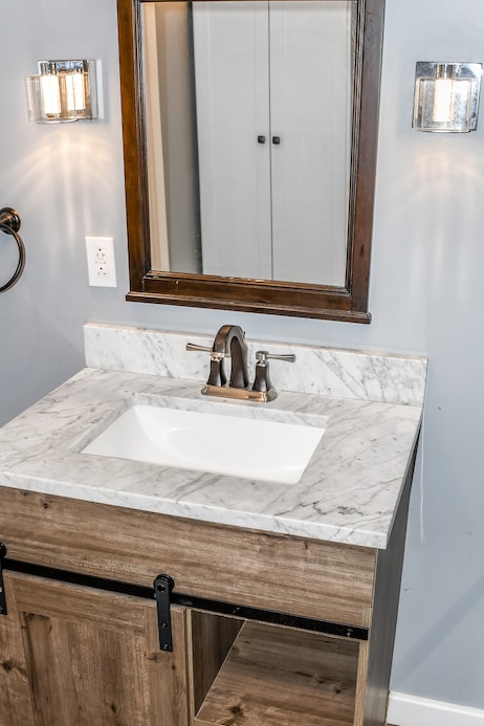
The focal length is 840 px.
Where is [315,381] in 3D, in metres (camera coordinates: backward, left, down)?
(-1.91, -0.17, 0.04)

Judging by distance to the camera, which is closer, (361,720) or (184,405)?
(361,720)

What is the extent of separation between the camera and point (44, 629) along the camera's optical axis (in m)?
1.67

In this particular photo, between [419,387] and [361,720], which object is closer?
[361,720]

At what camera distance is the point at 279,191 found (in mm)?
1798

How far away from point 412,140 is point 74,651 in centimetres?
122

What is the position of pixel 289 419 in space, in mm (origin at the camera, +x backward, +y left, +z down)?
(-1806, -102, 122)

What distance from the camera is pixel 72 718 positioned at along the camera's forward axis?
172 cm

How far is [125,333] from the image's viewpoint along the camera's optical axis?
2.02 m

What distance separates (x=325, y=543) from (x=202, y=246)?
30.1 inches

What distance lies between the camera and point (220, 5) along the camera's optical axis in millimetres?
1724

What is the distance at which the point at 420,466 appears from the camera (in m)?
1.92

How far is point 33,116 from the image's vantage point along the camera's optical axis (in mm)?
1841

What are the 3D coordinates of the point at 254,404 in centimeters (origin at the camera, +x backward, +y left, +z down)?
(-185, -3, 9)

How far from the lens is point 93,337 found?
2049mm

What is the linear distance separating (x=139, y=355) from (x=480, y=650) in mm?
1096

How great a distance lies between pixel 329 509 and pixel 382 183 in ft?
2.33

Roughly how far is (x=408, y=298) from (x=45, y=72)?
91 centimetres

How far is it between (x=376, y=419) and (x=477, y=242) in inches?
16.5

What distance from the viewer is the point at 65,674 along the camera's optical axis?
1688 millimetres
